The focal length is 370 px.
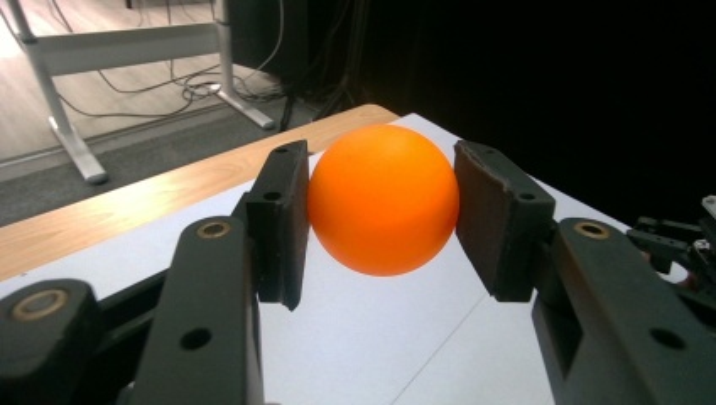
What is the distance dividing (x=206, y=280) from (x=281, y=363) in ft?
0.877

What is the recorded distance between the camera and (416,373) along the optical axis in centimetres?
30.9

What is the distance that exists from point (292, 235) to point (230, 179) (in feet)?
1.485

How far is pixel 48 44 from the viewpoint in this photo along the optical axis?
1.350m

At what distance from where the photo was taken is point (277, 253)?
0.271ft

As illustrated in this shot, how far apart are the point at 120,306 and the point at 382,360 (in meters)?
0.277

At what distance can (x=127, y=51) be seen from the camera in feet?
5.140

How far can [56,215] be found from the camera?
0.410 m

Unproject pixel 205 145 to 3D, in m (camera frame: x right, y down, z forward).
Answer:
(-0.716, -0.267, 1.715)

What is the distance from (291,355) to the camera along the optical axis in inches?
11.99

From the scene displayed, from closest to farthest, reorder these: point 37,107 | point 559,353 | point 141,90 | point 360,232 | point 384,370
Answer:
point 559,353 < point 360,232 < point 384,370 < point 37,107 < point 141,90

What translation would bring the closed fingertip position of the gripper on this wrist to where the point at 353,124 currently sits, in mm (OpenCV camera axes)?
(-12, -142, 574)

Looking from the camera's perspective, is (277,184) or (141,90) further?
(141,90)

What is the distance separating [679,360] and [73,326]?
0.285 ft

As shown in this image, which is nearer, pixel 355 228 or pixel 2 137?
pixel 355 228

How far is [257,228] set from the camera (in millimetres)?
81

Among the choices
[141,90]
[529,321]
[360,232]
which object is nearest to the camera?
[360,232]

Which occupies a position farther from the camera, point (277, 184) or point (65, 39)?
point (65, 39)

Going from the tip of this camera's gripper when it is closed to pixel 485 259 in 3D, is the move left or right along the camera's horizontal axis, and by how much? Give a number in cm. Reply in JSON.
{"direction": "right", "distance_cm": 2.8}

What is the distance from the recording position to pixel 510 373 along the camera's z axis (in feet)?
1.059

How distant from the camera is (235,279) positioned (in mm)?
63

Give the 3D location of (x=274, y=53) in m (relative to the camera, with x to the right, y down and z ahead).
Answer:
(-0.447, -0.803, 1.959)

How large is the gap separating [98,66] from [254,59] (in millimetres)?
762

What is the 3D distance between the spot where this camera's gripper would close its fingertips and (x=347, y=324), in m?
0.255

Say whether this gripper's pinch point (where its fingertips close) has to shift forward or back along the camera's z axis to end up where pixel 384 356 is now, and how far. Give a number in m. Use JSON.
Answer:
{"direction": "forward", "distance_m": 0.208}

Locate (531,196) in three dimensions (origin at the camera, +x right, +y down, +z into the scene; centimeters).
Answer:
(3.9, -0.1, 8.2)

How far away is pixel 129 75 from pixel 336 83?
128.1cm
